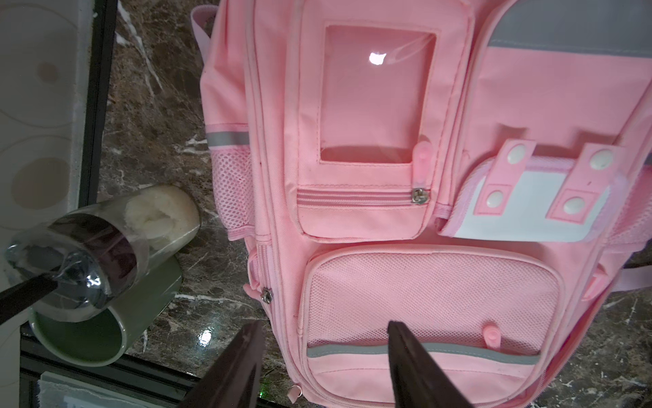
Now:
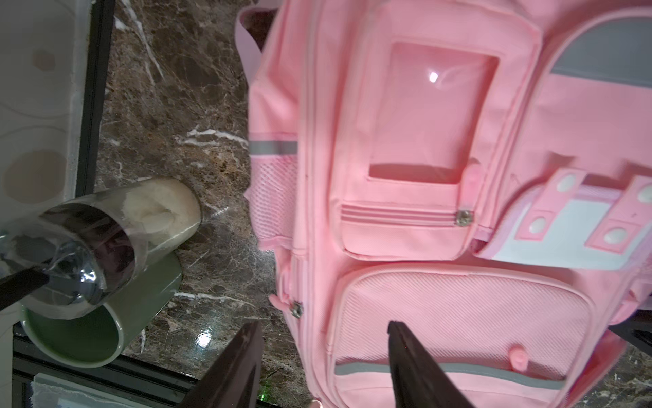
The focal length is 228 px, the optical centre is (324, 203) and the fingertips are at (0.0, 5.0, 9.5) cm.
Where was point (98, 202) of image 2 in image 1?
[102, 211]
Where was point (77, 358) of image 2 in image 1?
[83, 357]
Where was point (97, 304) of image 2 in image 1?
[102, 308]
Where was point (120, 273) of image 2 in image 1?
[123, 279]
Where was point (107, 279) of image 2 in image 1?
[111, 284]
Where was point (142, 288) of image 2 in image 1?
[144, 291]
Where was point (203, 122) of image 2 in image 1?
[201, 132]
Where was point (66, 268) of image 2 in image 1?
[73, 275]
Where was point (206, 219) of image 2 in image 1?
[205, 224]
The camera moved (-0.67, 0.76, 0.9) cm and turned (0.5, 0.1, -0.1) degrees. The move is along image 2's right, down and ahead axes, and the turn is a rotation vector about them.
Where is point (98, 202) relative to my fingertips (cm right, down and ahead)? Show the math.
In image 1: (102, 211)
Lens distortion: small
With the camera's turn undone = (102, 211) rotated by (-0.5, -0.1, 0.1) degrees = (101, 213)
Shift in y = 213 - 202 = 11 px
Pixels from centre = 213 - 203 = 10 px
Depth = (focal length × move down - pixels from centre × move ahead) / shift = (228 × 0.76 - 10 × 0.9) / 11 = (173.28 - 9) / 11 = 164.28 / 11 = 14.9 cm
Right of the camera = (x - centre x) × depth / focal length = (98 - 324) × 14.9 / 228 = -14.8 cm
Down from the camera = (y - centre y) × depth / focal length = (202 - 203) × 14.9 / 228 = -0.1 cm
Offset = (right, down, depth) - fingertips = (-14.8, -0.1, 14.9) - (0.0, 5.0, 9.5) = (-14.8, -5.1, 5.4) cm
Is that point where the fingertips would close? no
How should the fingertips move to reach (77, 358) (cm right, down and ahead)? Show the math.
In image 1: (83, 357)
Lens distortion: small
With the camera's turn undone = (83, 357) rotated by (-0.5, -0.1, 0.1) degrees = (80, 360)
Shift in x = 80 - 77 = 3 px, too small to triangulate
Estimated depth ≈ 19.5 cm
Right of the camera ≈ -21.2 cm
Down from the camera ≈ 12.5 cm
Offset = (right, down, depth) - fingertips = (-21.2, 12.5, 19.5) - (0.0, 5.0, 9.5) = (-21.2, 7.5, 10.0) cm
Is that point where the fingertips would close? no
